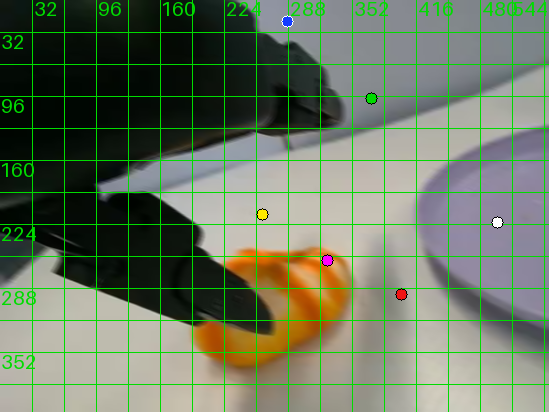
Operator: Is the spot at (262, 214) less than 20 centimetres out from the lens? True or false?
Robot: false
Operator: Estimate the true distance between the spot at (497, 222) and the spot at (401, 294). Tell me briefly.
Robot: About 7.9 centimetres apart.
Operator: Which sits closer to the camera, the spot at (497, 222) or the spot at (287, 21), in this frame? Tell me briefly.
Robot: The spot at (497, 222) is closer.
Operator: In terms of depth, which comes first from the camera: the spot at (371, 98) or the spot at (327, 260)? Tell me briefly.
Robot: Closer: the spot at (327, 260)
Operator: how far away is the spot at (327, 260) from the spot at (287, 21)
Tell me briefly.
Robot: Looks like 33.0 centimetres.
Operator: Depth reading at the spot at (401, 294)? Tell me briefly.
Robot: Depth: 20.8 centimetres.
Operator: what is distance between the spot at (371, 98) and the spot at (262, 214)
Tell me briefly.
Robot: Roughly 22.9 centimetres.
